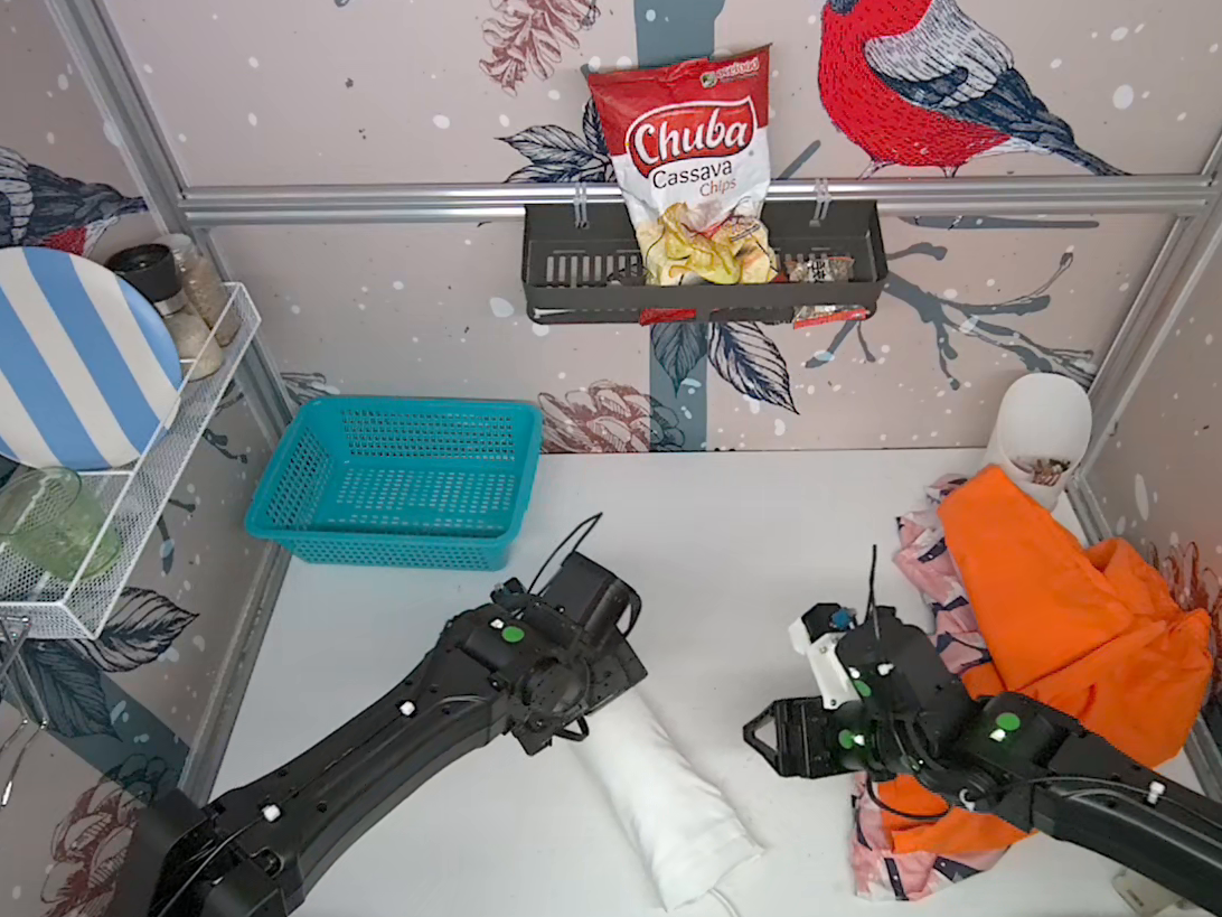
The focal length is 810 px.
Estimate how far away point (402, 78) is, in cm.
87.9
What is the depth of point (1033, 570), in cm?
100.0
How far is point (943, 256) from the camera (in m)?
1.058
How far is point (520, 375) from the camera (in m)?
1.190
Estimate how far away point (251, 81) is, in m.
0.866
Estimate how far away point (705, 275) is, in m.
0.880
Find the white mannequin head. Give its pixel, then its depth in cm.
(1043, 424), 112.3 cm
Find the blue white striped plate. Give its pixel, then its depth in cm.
(59, 361), 74.5 cm
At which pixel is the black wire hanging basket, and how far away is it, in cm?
(584, 261), 95.9 cm
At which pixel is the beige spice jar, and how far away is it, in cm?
(205, 324), 86.9 cm
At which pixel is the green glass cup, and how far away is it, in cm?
(47, 515), 71.8 cm
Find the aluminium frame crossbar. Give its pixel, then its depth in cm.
(190, 195), 94.0 cm
